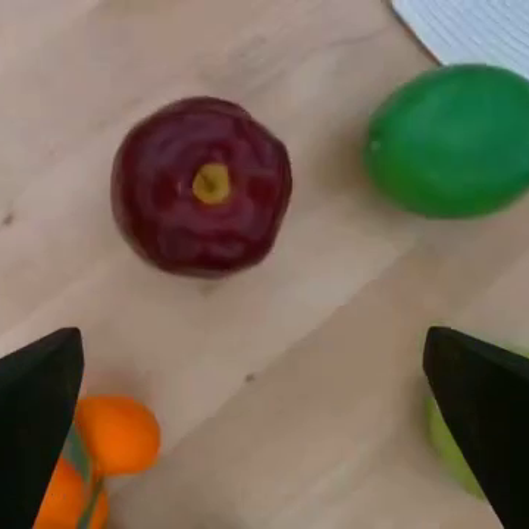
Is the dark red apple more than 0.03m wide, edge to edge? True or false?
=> True.
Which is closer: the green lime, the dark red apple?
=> dark red apple
